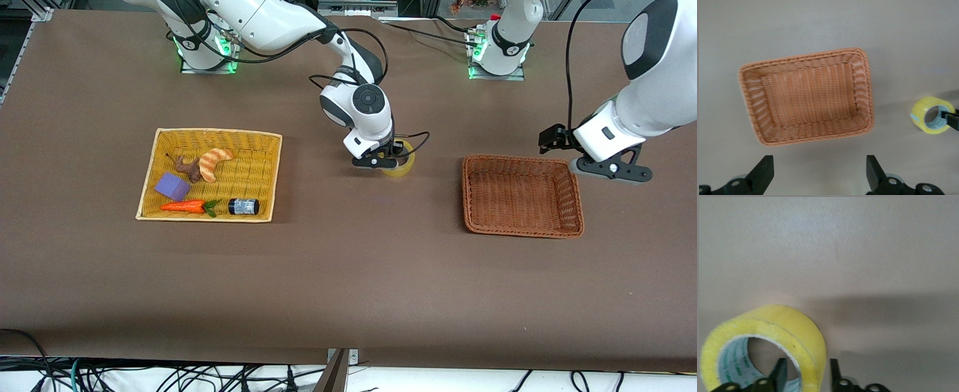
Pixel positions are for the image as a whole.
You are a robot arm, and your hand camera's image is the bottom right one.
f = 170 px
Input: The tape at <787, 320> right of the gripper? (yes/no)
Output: No
